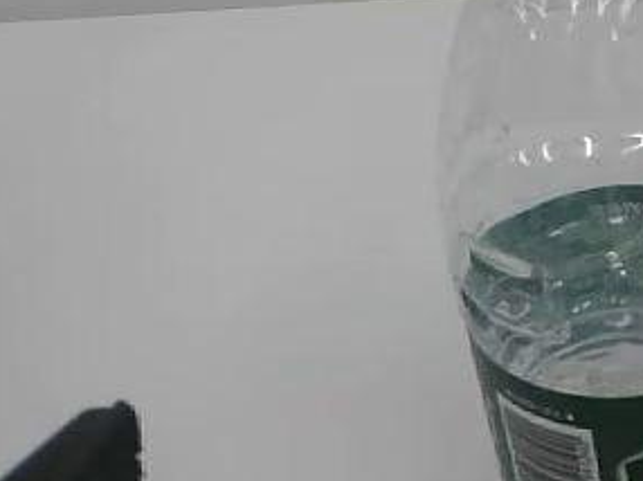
How much distance separates the camera from the bottle at x=601, y=79?
Answer:
That's 158 mm.
Camera-wise, point x=455, y=369 or the green label at x=630, y=470, which is closer?
Answer:
The green label at x=630, y=470 is closer.
How far does the camera sit from point x=225, y=421?
Answer:
Close to 305 mm.
How far into the scene is point x=57, y=192, counting from the camera?
Answer:
The depth is 434 mm.
Estimate how far from the lens point x=540, y=336 is.
Answer:
It's 172 mm away.
